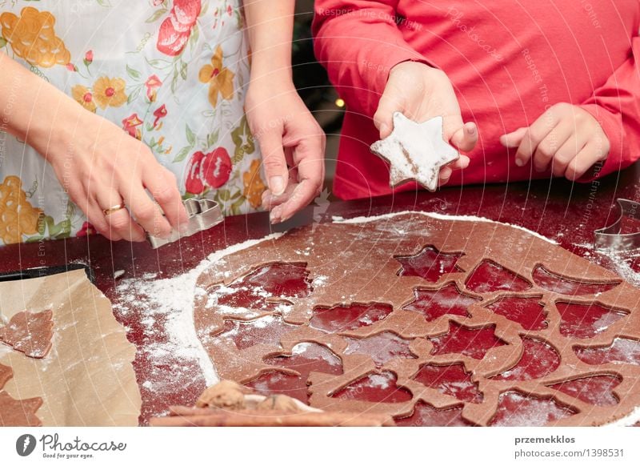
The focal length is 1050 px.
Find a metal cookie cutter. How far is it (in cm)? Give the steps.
Position in the image: (196, 221)
Opposite edges: (151, 246), (218, 205)
Span in the image = √((218 - 151)² + (246 - 205)²) = 79 px
Physical span ≈ 7.4 cm
Depth = focal length × physical span / span in the image = 1050 × 7.4 / 79 = 98.4 cm
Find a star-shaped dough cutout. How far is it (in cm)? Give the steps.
Position in the image: (415, 151)
Opposite edges: (374, 142), (457, 159)
Span in the image = √((457 - 374)² + (159 - 142)²) = 85 px
Physical span ≈ 7.6 cm
Depth = focal length × physical span / span in the image = 1050 × 7.6 / 85 = 93.9 cm
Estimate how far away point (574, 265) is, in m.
0.95
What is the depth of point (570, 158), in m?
1.05
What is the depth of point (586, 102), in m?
1.08
